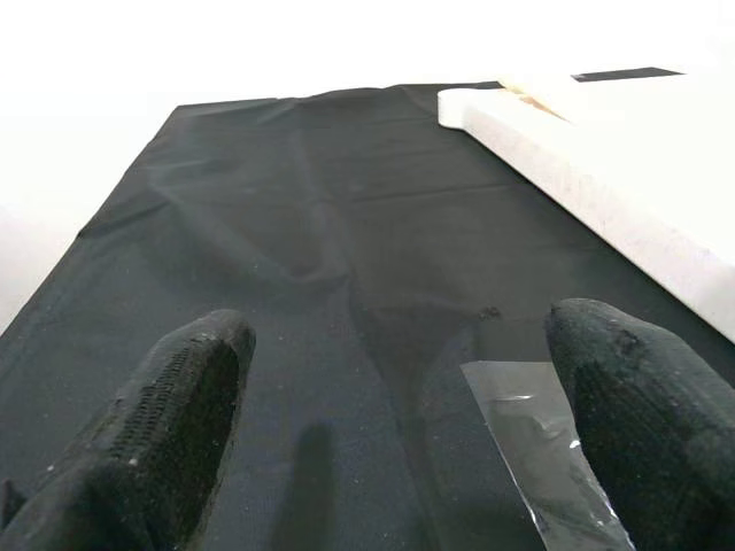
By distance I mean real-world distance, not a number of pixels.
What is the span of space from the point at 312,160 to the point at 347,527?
36.7 centimetres

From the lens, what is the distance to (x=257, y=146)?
50.8 centimetres

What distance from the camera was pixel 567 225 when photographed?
12.23 inches

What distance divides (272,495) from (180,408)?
0.390 ft

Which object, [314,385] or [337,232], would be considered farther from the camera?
[337,232]

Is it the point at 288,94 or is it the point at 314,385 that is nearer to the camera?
the point at 314,385

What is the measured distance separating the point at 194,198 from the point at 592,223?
30.2cm

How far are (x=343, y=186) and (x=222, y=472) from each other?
0.337m

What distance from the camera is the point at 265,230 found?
1.091ft

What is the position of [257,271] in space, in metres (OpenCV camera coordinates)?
(-0.067, 0.000, 0.285)

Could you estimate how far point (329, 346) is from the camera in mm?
231

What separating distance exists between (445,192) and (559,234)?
106mm

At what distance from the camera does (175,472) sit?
0.065m

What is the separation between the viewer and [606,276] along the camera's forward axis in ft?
0.849

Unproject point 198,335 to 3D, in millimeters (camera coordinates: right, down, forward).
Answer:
(-29, 11, 80)

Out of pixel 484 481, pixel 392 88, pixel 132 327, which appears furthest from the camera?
pixel 392 88

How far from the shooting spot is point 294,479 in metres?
0.174

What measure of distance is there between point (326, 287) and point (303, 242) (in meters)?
0.057

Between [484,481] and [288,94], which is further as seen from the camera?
[288,94]

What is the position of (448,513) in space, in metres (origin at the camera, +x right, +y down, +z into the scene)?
(0.027, 0.083, 0.158)

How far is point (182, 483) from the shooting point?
0.068 m

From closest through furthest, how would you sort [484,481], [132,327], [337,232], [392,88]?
[484,481] → [132,327] → [337,232] → [392,88]

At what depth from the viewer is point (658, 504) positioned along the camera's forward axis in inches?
2.56
